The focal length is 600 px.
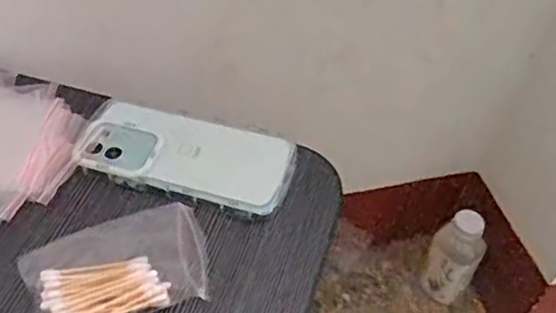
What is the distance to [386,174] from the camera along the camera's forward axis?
839mm

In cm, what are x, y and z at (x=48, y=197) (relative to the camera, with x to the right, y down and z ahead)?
(-17.1, 3.1, 44.0)

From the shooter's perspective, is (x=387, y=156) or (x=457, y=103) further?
(x=387, y=156)

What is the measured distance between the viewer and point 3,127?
47.2 cm

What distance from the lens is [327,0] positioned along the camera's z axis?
25.59 inches

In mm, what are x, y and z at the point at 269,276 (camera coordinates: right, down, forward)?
(-6, 84, 431)

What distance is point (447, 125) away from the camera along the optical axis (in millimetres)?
760

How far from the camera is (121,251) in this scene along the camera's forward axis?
1.355 feet

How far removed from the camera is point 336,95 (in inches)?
30.20

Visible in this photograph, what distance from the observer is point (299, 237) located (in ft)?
1.463

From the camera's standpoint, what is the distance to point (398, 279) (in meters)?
0.953

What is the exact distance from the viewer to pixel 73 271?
39.4 centimetres

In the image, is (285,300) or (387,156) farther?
(387,156)

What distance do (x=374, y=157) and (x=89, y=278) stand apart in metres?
0.509

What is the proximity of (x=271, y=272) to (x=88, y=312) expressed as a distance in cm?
12.8

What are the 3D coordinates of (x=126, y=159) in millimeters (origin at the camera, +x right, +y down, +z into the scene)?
(-117, 3, 458)

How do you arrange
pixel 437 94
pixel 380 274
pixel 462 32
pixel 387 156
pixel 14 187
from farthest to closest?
pixel 380 274, pixel 387 156, pixel 437 94, pixel 462 32, pixel 14 187

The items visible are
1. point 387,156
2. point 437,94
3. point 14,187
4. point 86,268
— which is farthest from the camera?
point 387,156

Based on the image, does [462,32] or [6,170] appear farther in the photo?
[462,32]

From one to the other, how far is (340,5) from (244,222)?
31.8 cm

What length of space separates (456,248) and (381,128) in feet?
0.623

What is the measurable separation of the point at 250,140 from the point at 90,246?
0.143 meters

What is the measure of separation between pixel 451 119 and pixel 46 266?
52.3 centimetres
